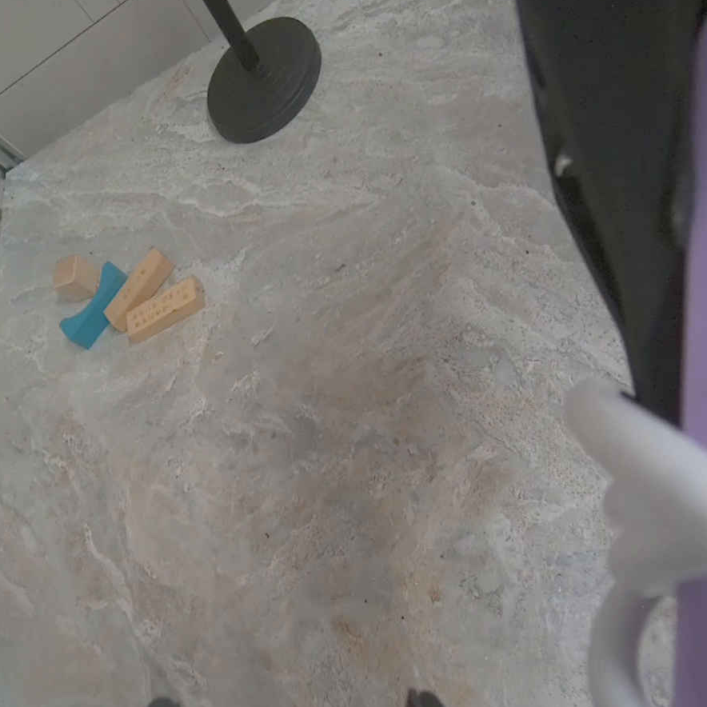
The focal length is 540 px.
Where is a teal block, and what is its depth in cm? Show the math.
Location: (85, 326)
Edges: (72, 340), (122, 272)
Apparent size = sqrt((122 - 72)**2 + (340 - 272)**2) = 84 px
Actual size ~ 7.5 cm
Depth = focal length * actual size / apparent size = 540 * 7.5 / 84 = 48.2 cm
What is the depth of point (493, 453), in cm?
32.7
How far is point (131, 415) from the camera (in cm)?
46.8
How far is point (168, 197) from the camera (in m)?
0.53
